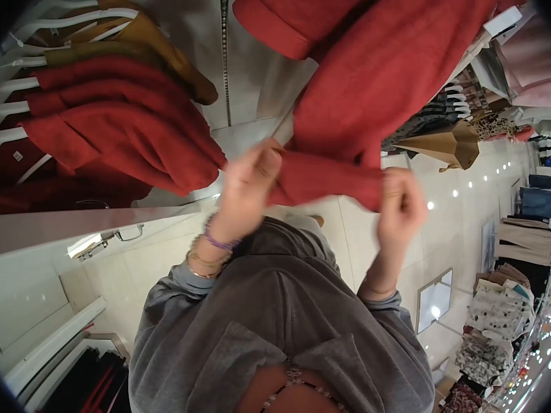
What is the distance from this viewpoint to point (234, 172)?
0.612 ft

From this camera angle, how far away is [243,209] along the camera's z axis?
0.19 m

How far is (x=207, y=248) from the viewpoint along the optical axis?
0.25 meters

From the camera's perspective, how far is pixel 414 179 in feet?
0.57

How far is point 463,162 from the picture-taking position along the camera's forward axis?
62.7 cm

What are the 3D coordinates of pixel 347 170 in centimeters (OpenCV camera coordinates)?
(6.6, -3.4, 18.4)

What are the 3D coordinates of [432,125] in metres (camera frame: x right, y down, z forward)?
(0.652, -0.345, 0.659)

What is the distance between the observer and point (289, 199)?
20.1 centimetres

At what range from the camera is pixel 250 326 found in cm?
19.6

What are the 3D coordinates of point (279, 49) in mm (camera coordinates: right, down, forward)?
(2, -126, 135)

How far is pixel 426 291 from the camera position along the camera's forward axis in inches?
76.91

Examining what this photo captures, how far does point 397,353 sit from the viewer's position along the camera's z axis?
0.17 metres
